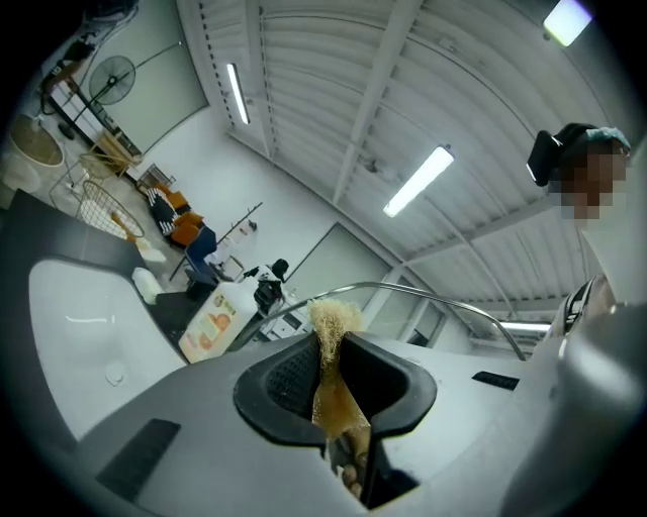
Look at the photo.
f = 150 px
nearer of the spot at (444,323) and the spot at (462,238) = The spot at (462,238).
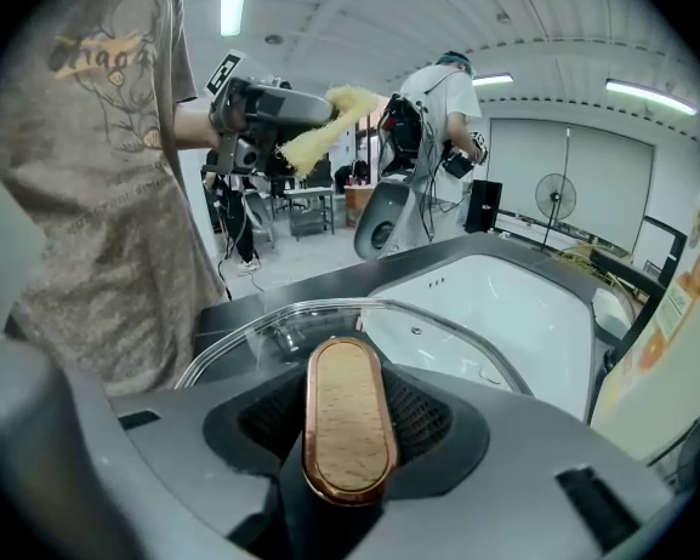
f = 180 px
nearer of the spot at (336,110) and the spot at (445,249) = The spot at (336,110).
